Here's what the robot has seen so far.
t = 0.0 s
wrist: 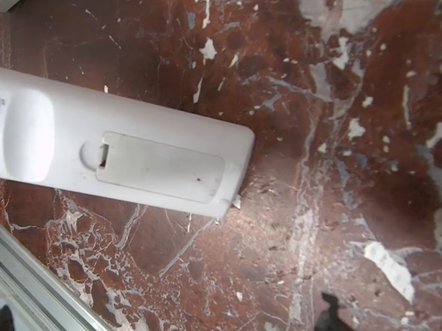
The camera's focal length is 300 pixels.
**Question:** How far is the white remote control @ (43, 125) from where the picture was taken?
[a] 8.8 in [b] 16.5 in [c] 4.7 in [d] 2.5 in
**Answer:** [c]

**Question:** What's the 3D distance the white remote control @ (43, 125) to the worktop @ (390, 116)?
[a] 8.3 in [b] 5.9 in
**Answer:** [b]

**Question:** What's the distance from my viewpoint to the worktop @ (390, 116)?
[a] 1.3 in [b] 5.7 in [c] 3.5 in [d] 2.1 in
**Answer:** [b]

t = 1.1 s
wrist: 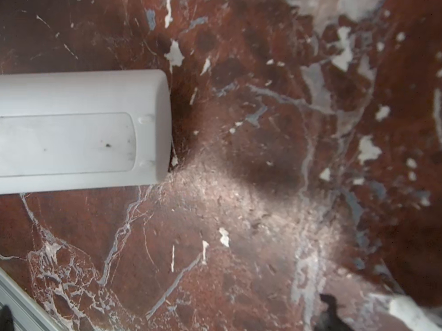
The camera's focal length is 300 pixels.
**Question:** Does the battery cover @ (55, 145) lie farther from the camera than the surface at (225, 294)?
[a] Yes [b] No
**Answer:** [b]

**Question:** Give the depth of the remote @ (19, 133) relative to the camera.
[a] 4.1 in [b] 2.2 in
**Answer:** [a]

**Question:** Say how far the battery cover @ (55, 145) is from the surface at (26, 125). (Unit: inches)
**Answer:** 0.5 in

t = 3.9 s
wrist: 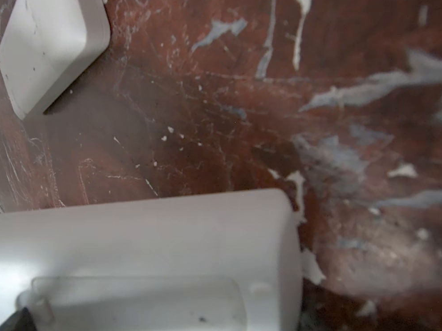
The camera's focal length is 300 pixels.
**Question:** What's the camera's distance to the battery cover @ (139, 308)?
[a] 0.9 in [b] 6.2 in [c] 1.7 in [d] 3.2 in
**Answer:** [d]

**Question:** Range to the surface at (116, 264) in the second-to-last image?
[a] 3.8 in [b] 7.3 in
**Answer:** [b]

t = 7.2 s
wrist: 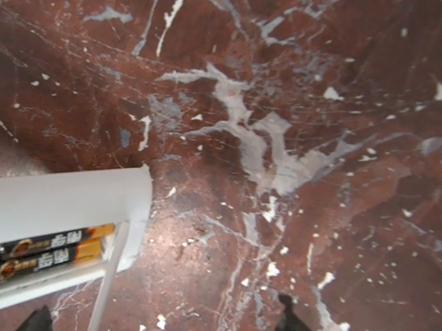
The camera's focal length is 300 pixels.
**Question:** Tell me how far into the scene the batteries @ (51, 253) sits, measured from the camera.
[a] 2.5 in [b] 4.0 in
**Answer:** [b]

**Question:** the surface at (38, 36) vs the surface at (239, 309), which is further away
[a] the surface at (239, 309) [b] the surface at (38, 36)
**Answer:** [a]

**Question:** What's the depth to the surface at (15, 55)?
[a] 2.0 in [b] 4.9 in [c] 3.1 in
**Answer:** [b]

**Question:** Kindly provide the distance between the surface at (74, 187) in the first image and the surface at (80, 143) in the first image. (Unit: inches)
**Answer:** 0.9 in

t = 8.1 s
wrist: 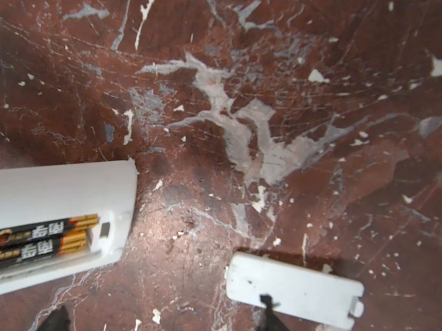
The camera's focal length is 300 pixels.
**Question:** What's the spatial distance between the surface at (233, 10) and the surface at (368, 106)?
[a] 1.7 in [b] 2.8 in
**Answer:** [b]

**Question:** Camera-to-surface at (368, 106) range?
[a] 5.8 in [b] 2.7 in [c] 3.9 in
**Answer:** [a]

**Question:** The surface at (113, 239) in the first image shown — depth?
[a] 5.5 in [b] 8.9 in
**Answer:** [b]

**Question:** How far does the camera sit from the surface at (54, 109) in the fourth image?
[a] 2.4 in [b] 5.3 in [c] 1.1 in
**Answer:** [b]

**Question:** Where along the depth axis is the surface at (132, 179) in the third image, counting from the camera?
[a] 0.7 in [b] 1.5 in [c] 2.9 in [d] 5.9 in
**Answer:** [d]

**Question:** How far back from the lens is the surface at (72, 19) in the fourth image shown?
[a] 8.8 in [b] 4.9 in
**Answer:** [b]

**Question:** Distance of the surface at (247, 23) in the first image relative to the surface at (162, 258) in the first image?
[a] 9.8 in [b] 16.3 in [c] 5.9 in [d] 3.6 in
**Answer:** [c]

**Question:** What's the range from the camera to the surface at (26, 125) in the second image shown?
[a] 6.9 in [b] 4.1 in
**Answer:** [b]

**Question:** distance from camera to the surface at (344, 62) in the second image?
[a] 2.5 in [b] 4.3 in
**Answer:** [b]

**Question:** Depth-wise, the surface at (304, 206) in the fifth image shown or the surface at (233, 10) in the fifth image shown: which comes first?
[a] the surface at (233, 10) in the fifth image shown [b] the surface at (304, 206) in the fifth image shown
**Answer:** [a]

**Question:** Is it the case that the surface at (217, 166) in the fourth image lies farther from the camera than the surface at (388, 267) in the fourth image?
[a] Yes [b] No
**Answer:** [b]

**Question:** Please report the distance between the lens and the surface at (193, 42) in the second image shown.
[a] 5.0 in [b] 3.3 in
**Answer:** [a]

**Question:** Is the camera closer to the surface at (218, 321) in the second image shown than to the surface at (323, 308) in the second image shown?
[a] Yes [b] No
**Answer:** [b]

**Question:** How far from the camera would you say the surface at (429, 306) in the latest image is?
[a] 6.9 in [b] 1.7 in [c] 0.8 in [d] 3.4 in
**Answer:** [a]

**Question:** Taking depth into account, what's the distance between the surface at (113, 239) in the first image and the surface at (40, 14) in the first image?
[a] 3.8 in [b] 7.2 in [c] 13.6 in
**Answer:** [b]

